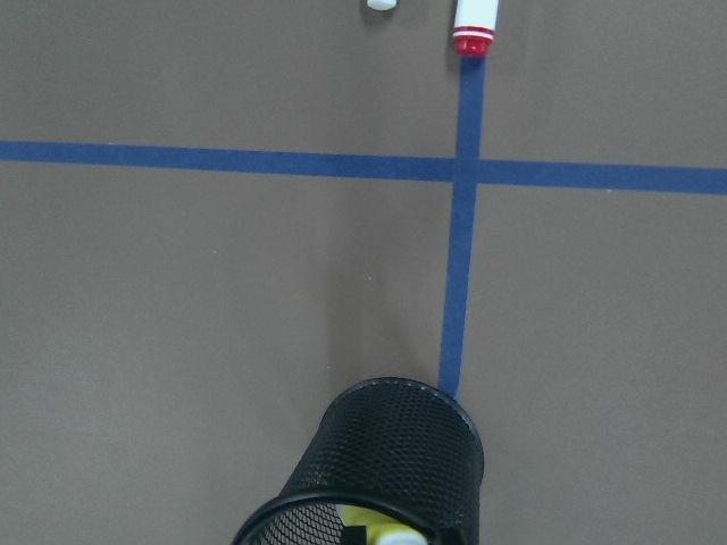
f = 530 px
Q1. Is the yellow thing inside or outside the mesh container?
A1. Inside

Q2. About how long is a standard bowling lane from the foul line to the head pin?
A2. About 18 metres (60 feet)

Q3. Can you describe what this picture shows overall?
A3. A dull grey-brown surface is crossed by two strips of blue tape. A black mesh cup with something yellow and white in it is at the bottom, and the ends of two white objects, one with a red tip, show at the top.

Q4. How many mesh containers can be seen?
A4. One

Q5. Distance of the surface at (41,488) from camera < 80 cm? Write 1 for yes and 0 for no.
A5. 1

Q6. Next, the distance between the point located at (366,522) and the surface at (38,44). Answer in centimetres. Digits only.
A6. 26.9

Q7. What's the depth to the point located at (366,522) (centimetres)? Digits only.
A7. 20.4

